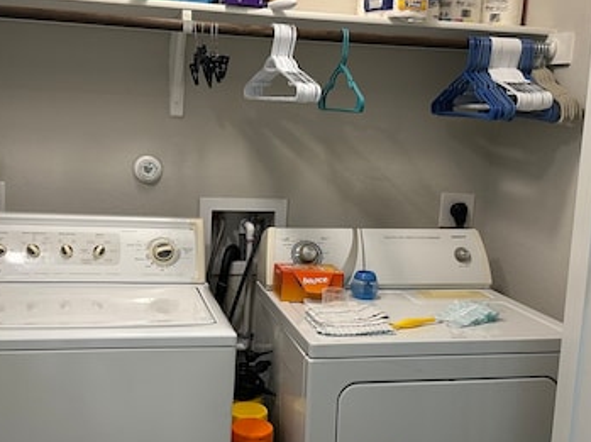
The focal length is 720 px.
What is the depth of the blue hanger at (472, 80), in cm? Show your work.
Edges: (430, 104), (515, 104)
True size: about 24.5 cm
Size in pixels = 515 - 430 = 85 px
Distance from the camera = focal length * true size / size in pixels = 720 * 24.5 / 85 = 207.5 cm
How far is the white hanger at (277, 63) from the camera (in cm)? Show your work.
Edges: (282, 23), (282, 103)
True size: about 22.3 cm
Size in pixels = 103 - 23 = 80 px
Distance from the camera = focal length * true size / size in pixels = 720 * 22.3 / 80 = 200.7 cm
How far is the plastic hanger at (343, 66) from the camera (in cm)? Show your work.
Edges: (346, 28), (324, 111)
True size: about 24.4 cm
Size in pixels = sqrt((346 - 324)^2 + (111 - 28)^2) = 86 px
Distance from the camera = focal length * true size / size in pixels = 720 * 24.4 / 86 = 204.3 cm
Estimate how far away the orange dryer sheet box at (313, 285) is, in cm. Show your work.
Edges: (273, 282), (343, 284)
True size: about 20.2 cm
Size in pixels = sqrt((343 - 273)^2 + (284 - 282)^2) = 70 px
Distance from the camera = focal length * true size / size in pixels = 720 * 20.2 / 70 = 207.8 cm
